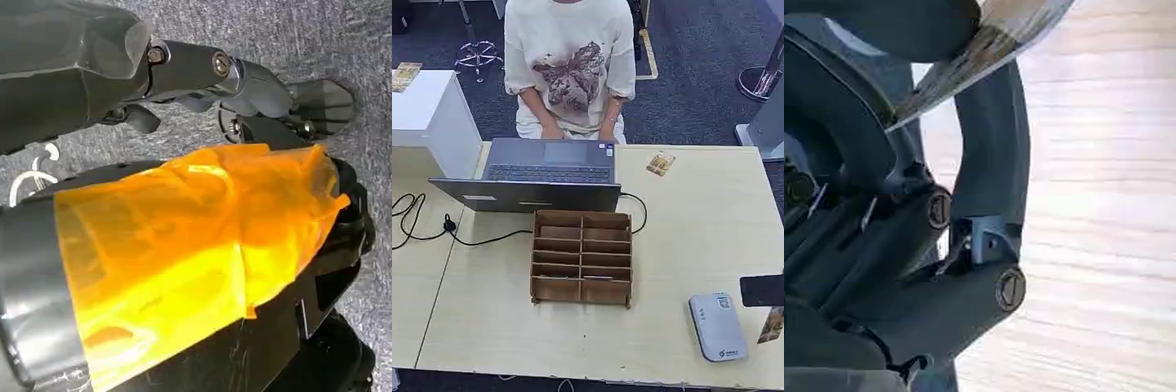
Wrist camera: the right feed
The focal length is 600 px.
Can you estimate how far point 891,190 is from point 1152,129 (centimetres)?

I get 11.8 centimetres.

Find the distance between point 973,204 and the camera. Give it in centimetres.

Close to 13.2 centimetres.

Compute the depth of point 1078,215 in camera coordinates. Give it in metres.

0.248 metres.

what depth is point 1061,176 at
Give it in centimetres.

Close to 24.7 centimetres.

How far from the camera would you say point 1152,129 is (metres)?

0.219 metres.

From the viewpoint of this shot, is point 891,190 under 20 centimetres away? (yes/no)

yes

